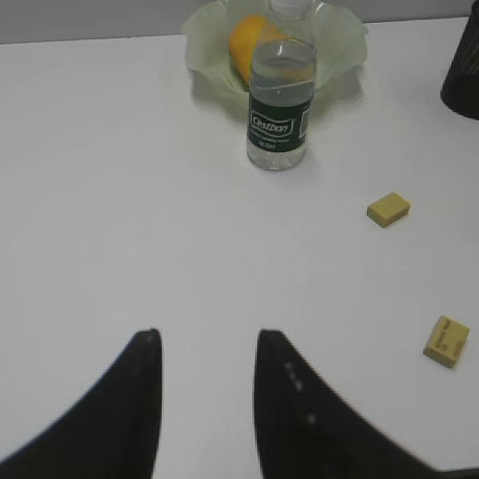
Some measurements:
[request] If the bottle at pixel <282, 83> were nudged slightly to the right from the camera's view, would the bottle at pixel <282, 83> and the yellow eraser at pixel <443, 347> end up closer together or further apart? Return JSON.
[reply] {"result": "closer together"}
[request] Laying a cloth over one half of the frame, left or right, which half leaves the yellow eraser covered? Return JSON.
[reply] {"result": "right"}
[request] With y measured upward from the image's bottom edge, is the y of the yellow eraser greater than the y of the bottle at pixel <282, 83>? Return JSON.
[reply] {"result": "no"}
